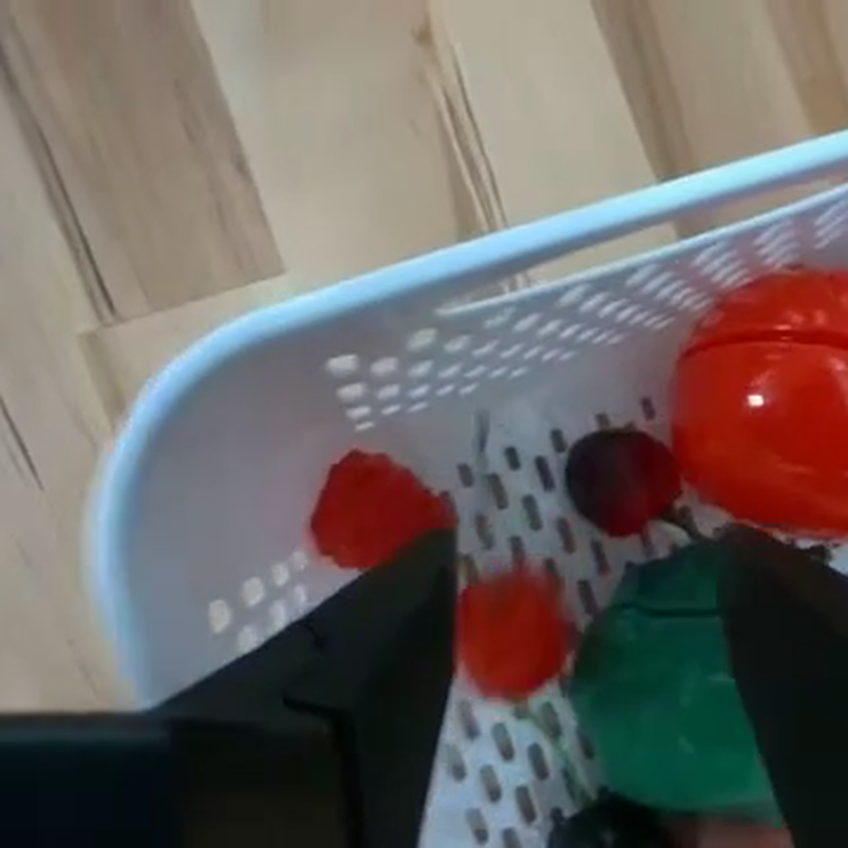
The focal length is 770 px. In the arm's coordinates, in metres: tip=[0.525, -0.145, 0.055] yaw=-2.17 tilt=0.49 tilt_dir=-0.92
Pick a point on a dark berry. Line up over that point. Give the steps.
Dark berry: at (615, 479)
Where the gripper would land: (537, 548)
Error right in the picture ≈ 0.014 m
Error up in the picture ≈ 0.015 m
Picture right, in the arm's axes = (cos(yaw), sin(yaw)) = (cos(-2.17), sin(-2.17)) = (-0.564, -0.826)
Picture up, in the arm's axes = (-sin(yaw), cos(yaw)) = (0.826, -0.564)
Move = error right * picture right + error up * picture up = 0.014 * (-0.564, -0.826) + 0.015 * (0.826, -0.564) = (0.004, -0.020) m
New position = tip + move = (0.525, -0.145) + (0.004, -0.020) = (0.529, -0.165) m
Length of the move = sqrt(0.004^2 + (-0.020)^2) = 0.02040 m
Already lined up (within 0.02 m)? 0.02040 >= 0.02, so no
